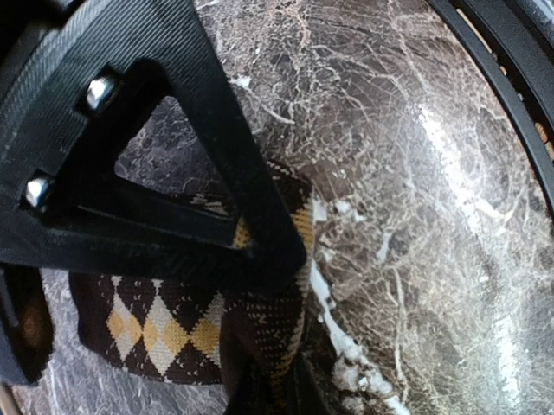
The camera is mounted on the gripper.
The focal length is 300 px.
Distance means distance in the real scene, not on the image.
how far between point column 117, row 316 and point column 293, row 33 16.9cm
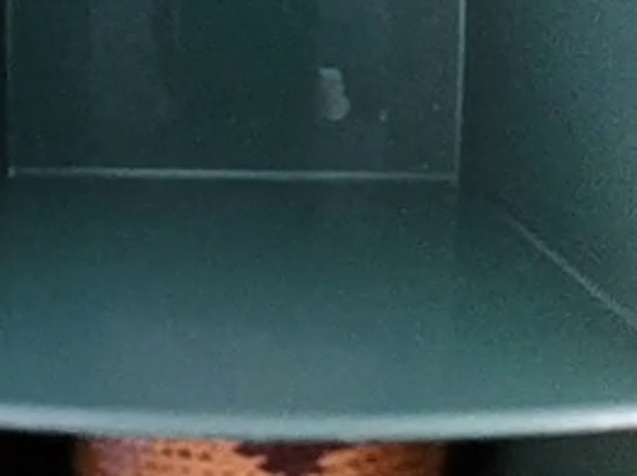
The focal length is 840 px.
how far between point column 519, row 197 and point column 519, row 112 0.9cm
